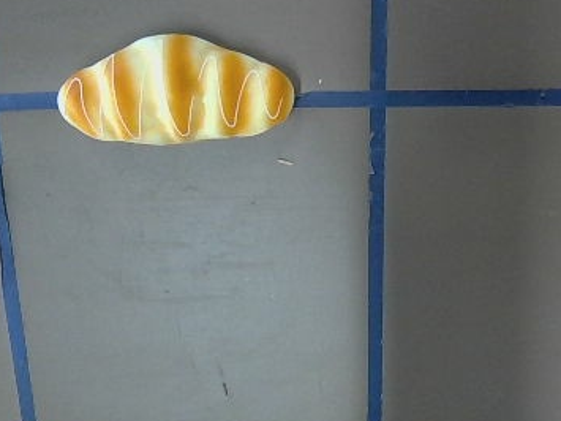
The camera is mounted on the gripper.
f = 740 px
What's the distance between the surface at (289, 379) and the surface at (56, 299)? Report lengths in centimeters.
16.5 centimeters
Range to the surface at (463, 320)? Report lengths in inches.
19.0 inches
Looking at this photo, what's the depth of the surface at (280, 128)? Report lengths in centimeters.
46.5 centimeters
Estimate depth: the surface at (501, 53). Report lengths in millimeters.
443 millimeters
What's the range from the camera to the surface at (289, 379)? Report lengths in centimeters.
50.2 centimeters
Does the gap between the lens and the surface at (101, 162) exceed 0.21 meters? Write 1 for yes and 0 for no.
1
